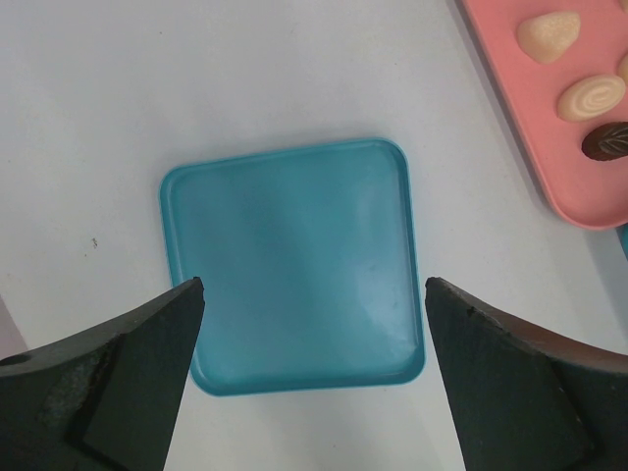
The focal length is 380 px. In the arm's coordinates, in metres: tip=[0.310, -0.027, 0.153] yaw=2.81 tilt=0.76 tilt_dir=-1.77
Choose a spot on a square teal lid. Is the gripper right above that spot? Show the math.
Square teal lid: pixel (295, 237)
Going straight down, the gripper lands at: (338, 237)
Error right in the image ≈ -0.033 m
Error up in the image ≈ 0.000 m
Image right, in the arm's axes = (cos(yaw), sin(yaw)) = (cos(2.81), sin(2.81)) = (-0.946, 0.326)
Image up, in the arm's axes = (-sin(yaw), cos(yaw)) = (-0.326, -0.946)
Move = error right · image right + error up · image up = -0.033 · (-0.946, 0.326) + 0.000 · (-0.326, -0.946) = (0.031, -0.011) m
New position = tip + move = (0.310, -0.027) + (0.031, -0.011) = (0.341, -0.038) m
Length of the move = √(0.031² + (-0.011)²) = 0.033 m
Lined up (within 0.02 m)? 0.033 ≥ 0.02, so no
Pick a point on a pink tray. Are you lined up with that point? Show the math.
Pink tray: pixel (585, 188)
Going straight down, the gripper lands at: (338, 237)
Error right in the image ≈ 0.174 m
Error up in the image ≈ 0.036 m
Image right, in the arm's axes = (cos(yaw), sin(yaw)) = (cos(2.81), sin(2.81)) = (-0.946, 0.326)
Image up, in the arm's axes = (-sin(yaw), cos(yaw)) = (-0.326, -0.946)
Move = error right · image right + error up · image up = 0.174 · (-0.946, 0.326) + 0.036 · (-0.326, -0.946) = (-0.176, 0.023) m
New position = tip + move = (0.310, -0.027) + (-0.176, 0.023) = (0.134, -0.004) m
Length of the move = √((-0.176)² + 0.023²) = 0.177 m
Lined up (within 0.02 m)? 0.177 ≥ 0.02, so no
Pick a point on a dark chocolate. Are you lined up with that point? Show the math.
Dark chocolate: pixel (604, 144)
Going straight down, the gripper lands at: (338, 237)
Error right in the image ≈ 0.177 m
Error up in the image ≈ 0.065 m
Image right, in the arm's axes = (cos(yaw), sin(yaw)) = (cos(2.81), sin(2.81)) = (-0.946, 0.326)
Image up, in the arm's axes = (-sin(yaw), cos(yaw)) = (-0.326, -0.946)
Move = error right · image right + error up · image up = 0.177 · (-0.946, 0.326) + 0.065 · (-0.326, -0.946) = (-0.189, -0.004) m
New position = tip + move = (0.310, -0.027) + (-0.189, -0.004) = (0.121, -0.031) m
Length of the move = √((-0.189)² + (-0.004)²) = 0.189 m
Lined up (within 0.02 m)? 0.189 ≥ 0.02, so no
